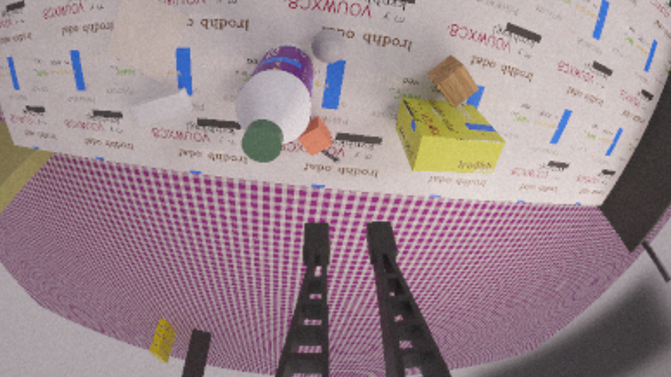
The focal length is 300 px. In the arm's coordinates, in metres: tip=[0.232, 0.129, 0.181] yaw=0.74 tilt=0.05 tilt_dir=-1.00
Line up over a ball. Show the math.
Ball: at (329, 45)
Going straight down, the gripper lands at: (332, 54)
Gap right in the picture ≈ -0.003 m
Gap up in the picture ≈ 0.010 m
Picture right, in the arm's axes = (cos(yaw), sin(yaw)) = (cos(0.74), sin(0.74)) = (0.738, 0.674)
Picture up, in the arm's axes = (-sin(yaw), cos(yaw)) = (-0.674, 0.738)
Move = gap right * picture right + gap up * picture up = -0.003 * (0.738, 0.674) + 0.010 * (-0.674, 0.738) = (-0.009, 0.005) m
New position = tip + move = (0.232, 0.129) + (-0.009, 0.005) = (0.223, 0.134) m
Length of the move = sqrt((-0.009)^2 + 0.005^2) = 0.010 m
Lined up before moving (within 0.02 m)? 0.010 < 0.02, so yes
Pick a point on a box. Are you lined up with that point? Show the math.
Box: at (447, 137)
Going straight down, the gripper lands at: (332, 54)
Gap right in the picture ≈ 0.123 m
Gap up in the picture ≈ -0.069 m
Picture right, in the arm's axes = (cos(yaw), sin(yaw)) = (cos(0.74), sin(0.74)) = (0.738, 0.674)
Picture up, in the arm's axes = (-sin(yaw), cos(yaw)) = (-0.674, 0.738)
Move = gap right * picture right + gap up * picture up = 0.123 * (0.738, 0.674) + (-0.069) * (-0.674, 0.738) = (0.137, 0.032) m
New position = tip + move = (0.232, 0.129) + (0.137, 0.032) = (0.369, 0.161) m
Length of the move = sqrt(0.137^2 + 0.032^2) = 0.141 m
Lined up (within 0.02 m)? 0.141 >= 0.02, so no
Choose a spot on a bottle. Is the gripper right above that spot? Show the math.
Bottle: at (275, 101)
Going straight down, the gripper lands at: (332, 54)
Gap right in the picture ≈ -0.047 m
Gap up in the picture ≈ -0.009 m
Picture right, in the arm's axes = (cos(yaw), sin(yaw)) = (cos(0.74), sin(0.74)) = (0.738, 0.674)
Picture up, in the arm's axes = (-sin(yaw), cos(yaw)) = (-0.674, 0.738)
Move = gap right * picture right + gap up * picture up = -0.047 * (0.738, 0.674) + (-0.009) * (-0.674, 0.738) = (-0.029, -0.038) m
New position = tip + move = (0.232, 0.129) + (-0.029, -0.038) = (0.203, 0.091) m
Length of the move = sqrt((-0.029)^2 + (-0.038)^2) = 0.048 m
Lined up (within 0.02 m)? 0.048 >= 0.02, so no
